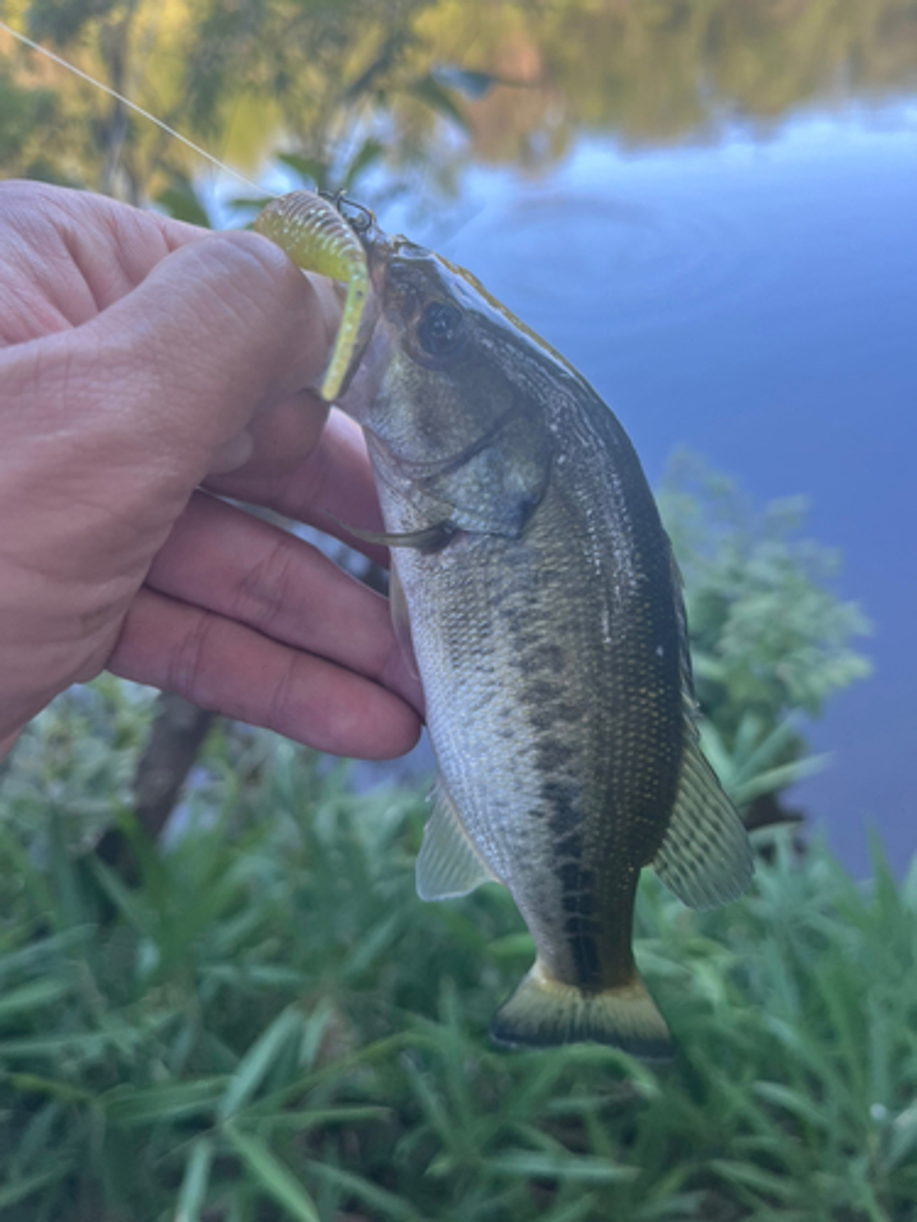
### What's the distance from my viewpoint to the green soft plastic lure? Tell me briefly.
About 248 mm from the camera.

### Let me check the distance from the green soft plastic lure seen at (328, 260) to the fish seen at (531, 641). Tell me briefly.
~94 mm

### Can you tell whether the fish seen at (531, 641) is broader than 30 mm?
Yes.

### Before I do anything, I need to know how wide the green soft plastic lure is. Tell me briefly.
13 mm, roughly.

